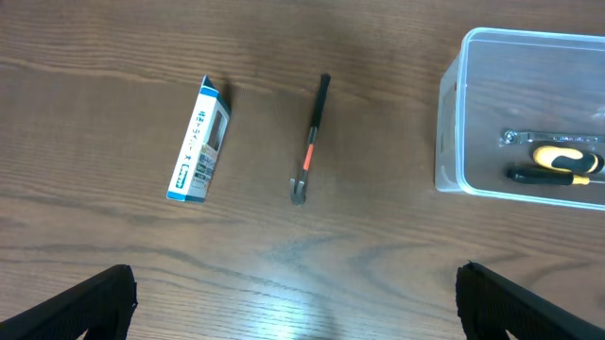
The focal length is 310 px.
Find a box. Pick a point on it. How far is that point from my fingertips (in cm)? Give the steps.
Where the fingertips would meet: pixel (301, 279), depth ≈ 9.5 cm
Box: pixel (200, 149), depth ≈ 34.8 cm
Forward = object depth − fingertip depth = 34.8 − 9.5 = 25.3 cm
Right of the fingertips ≈ -11.7 cm
Down from the fingertips ≈ -5.7 cm
Total distance = √(forward² + right² + down²) = √(25.3² + (-11.7)² + (-5.7)²) = 28.5 cm
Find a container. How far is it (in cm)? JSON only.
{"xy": [524, 78], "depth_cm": 42.2}
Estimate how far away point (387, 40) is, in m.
0.442
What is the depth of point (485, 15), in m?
0.444
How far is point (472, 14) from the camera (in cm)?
44.4
